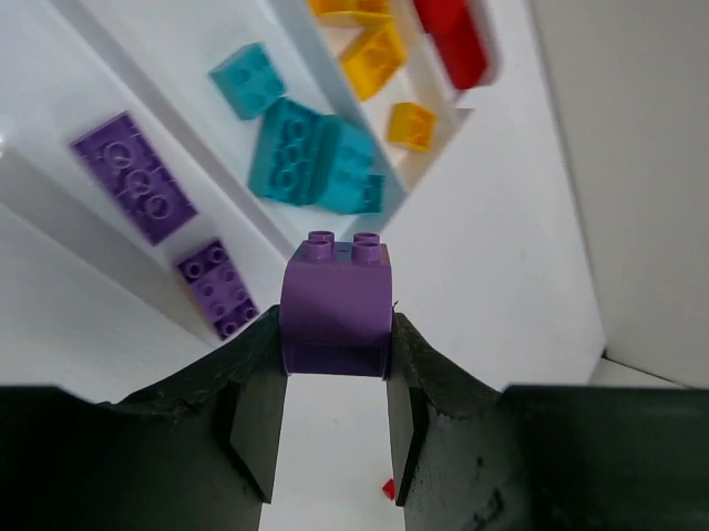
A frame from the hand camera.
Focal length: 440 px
[INFO] object width the rounded purple brick: 0.032 metres.
[INFO] lens-to-rounded purple brick distance: 0.124 metres.
[INFO] distance between the rounded purple brick at [335, 304] and the white tray at [290, 237]: 0.189 metres.
[INFO] depth reading for the white tray: 0.306 metres.
